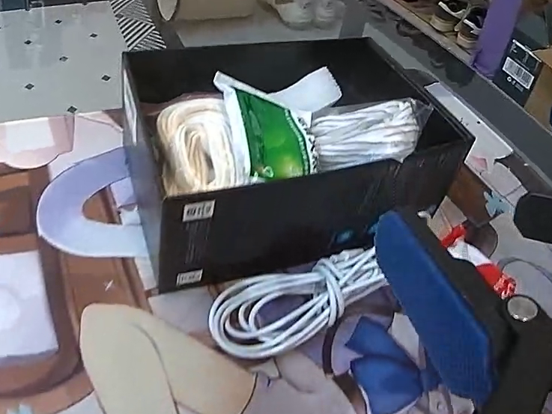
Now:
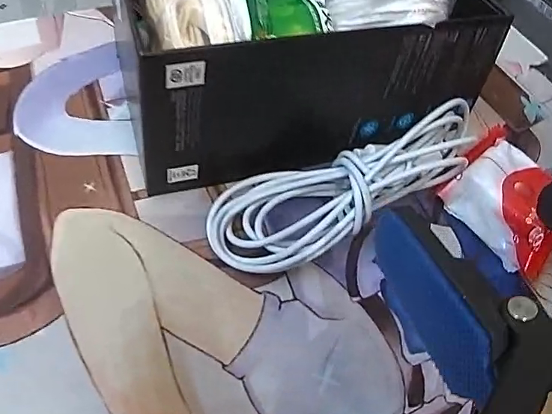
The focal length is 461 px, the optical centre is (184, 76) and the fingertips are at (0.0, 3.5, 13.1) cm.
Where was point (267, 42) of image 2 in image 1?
[264, 183]
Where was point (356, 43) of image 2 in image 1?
[335, 179]
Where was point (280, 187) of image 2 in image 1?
[269, 288]
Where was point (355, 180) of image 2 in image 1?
[330, 284]
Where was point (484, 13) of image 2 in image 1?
[448, 138]
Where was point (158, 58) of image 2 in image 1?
[178, 198]
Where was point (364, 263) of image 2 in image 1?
[337, 347]
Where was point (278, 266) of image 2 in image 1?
[268, 352]
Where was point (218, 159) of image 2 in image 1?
[219, 266]
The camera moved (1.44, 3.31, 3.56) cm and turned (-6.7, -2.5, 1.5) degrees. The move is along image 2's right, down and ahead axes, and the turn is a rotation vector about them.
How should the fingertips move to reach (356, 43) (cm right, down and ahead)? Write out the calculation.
Match in image 1: (335, 179)
Lens distortion: too large to triangulate
Depth ~ 15.9 cm
Right of the camera ~ 6.2 cm
Down from the camera ~ -1.2 cm
Offset = (right, down, depth) - fingertips = (6.2, -1.2, 15.9) - (0.0, 3.5, 13.1) = (6.2, -4.7, 2.8) cm
If I closed now, would that point be between the fingertips? no
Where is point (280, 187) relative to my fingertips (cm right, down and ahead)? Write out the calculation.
Match in image 1: (269, 288)
Lens distortion: too large to triangulate
Depth ~ 17.8 cm
Right of the camera = (x - centre x) * depth / focal length = (280 - 184) * 17.8 / 461 = 3.7 cm
Down from the camera = (y - centre y) * depth / focal length = (187 - 76) * 17.8 / 461 = 4.3 cm
Offset = (right, down, depth) - fingertips = (3.7, 4.3, 17.8) - (0.0, 3.5, 13.1) = (3.7, 0.8, 4.7) cm
If I closed now, would that point be between the fingertips? no
